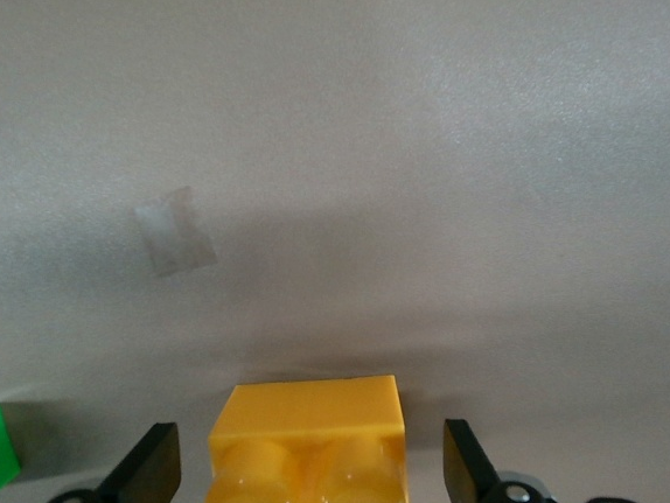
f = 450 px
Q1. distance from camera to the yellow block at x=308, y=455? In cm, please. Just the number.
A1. 14.2

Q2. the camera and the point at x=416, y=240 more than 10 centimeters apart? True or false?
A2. True.

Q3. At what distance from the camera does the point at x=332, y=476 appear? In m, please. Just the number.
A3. 0.131

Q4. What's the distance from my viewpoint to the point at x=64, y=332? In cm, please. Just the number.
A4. 17.4

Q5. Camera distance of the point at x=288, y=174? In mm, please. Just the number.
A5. 164

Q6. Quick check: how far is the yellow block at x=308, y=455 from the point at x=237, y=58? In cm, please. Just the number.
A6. 13.5

